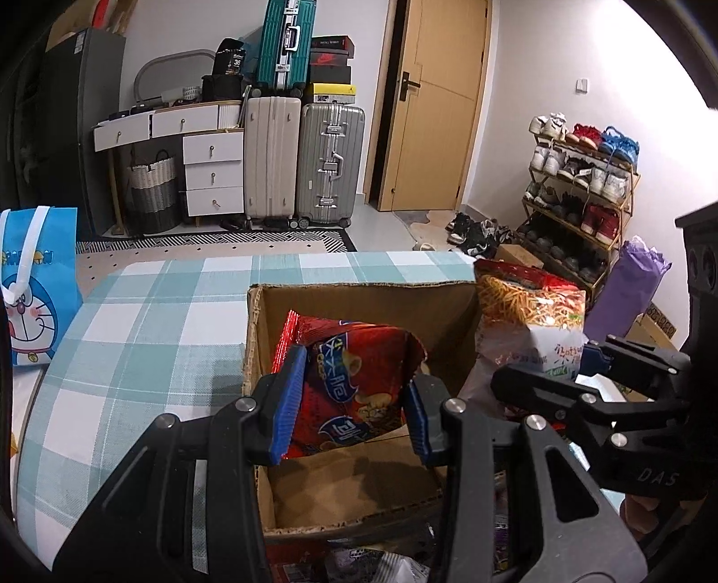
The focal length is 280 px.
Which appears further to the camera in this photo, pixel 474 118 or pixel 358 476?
pixel 474 118

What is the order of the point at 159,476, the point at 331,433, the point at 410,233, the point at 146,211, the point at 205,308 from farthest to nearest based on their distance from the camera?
the point at 410,233 > the point at 146,211 > the point at 205,308 > the point at 331,433 > the point at 159,476

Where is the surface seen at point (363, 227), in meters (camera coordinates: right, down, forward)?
(0.032, -0.491, 2.101)

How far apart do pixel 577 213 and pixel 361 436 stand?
203.9 cm

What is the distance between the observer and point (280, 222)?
1.80 metres

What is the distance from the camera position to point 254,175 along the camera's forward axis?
5.176 feet

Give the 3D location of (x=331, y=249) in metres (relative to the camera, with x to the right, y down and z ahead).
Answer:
(-0.160, -0.243, 1.603)

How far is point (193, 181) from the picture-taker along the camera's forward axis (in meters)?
1.50

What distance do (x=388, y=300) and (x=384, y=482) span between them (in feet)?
0.55

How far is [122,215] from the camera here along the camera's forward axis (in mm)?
1615

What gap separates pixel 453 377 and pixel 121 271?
598 millimetres

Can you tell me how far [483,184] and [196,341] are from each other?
3119 millimetres

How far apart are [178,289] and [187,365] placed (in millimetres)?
167

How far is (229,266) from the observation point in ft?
1.51

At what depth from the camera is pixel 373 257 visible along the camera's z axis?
0.46 m

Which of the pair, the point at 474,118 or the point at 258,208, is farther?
the point at 474,118

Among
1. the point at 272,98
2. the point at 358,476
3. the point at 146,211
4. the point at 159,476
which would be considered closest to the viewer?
the point at 159,476

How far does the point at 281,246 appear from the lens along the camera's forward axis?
1552 mm

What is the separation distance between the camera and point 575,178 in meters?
1.24

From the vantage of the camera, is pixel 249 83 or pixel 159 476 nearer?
pixel 159 476

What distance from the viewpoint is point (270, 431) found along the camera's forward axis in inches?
2.62

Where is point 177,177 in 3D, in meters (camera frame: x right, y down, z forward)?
(-1.326, -0.823, 1.586)

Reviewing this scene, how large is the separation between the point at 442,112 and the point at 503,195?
3.369 feet
